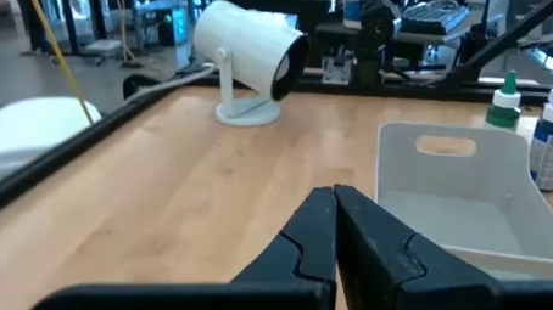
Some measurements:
Relative to the blue-tipped bottle at 551,141, is the gripper positioned on the left or the right in this image? -> left
Looking from the green-tipped bottle at 502,118 in the image, is the white tray at 469,201 up or down? -> down
Considering the location of the green-tipped bottle at 502,118, what displacement along the camera's left/right, up/down and forward/back would the blue-tipped bottle at 551,141 need to reach it? Measure in centimeters. Count right and up and forward as positive. -> (-2.8, +2.6, +4.7)
In the photo, does the white tray at 469,201 sit to the right or to the left of the fingertips? -> right
